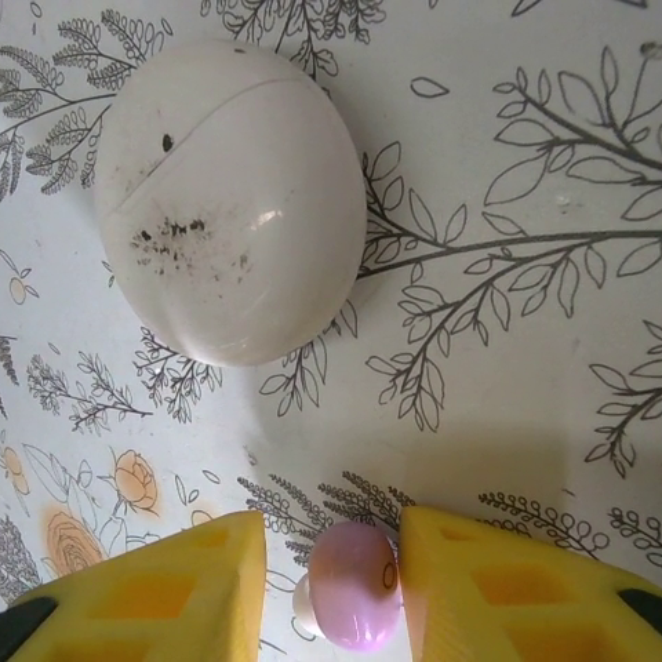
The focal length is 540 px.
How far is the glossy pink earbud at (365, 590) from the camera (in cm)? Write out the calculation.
Physical size ≈ 1.7 cm
Endpoints: (307, 566), (401, 605)
Apparent size = √((401 - 307)² + (605 - 566)²) = 102 px
Depth = focal length · physical size / apparent size = 540 · 1.7 / 102 = 9.0 cm
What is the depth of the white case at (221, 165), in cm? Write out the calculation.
Physical size ≈ 4.6 cm
Endpoints: (191, 43), (270, 360)
Apparent size = √((270 - 191)² + (360 - 43)²) = 327 px
Depth = focal length · physical size / apparent size = 540 · 4.6 / 327 = 7.6 cm
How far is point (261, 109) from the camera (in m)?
0.07
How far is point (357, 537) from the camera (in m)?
0.09
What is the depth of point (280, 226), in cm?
6.9
